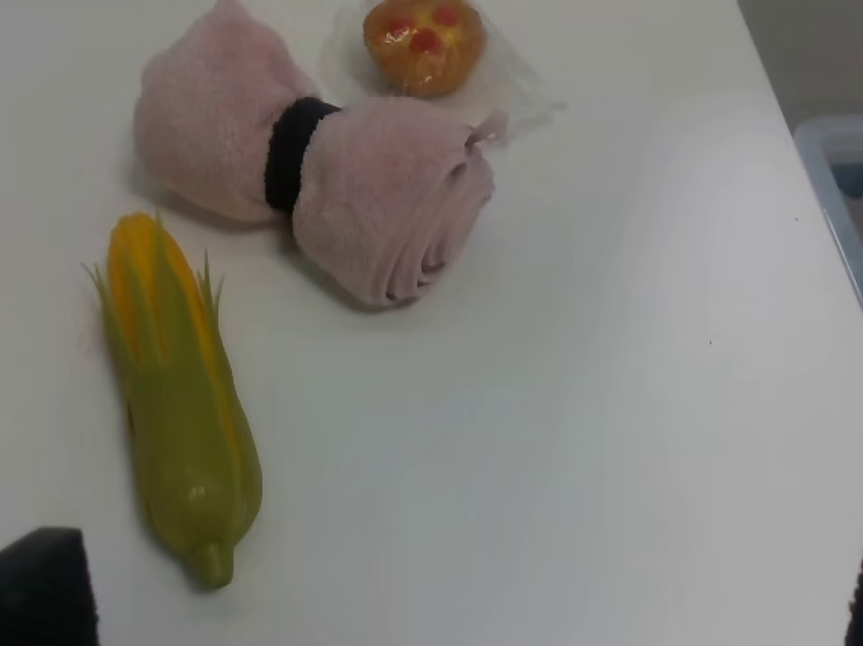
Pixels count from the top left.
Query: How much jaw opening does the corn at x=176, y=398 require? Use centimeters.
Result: 4.6 centimeters
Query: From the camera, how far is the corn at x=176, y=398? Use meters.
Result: 0.388 meters
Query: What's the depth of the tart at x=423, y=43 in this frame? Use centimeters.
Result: 53.4 centimeters
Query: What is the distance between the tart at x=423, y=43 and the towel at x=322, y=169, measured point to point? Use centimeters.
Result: 14.4 centimeters
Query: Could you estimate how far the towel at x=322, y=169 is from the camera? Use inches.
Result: 17.1 inches
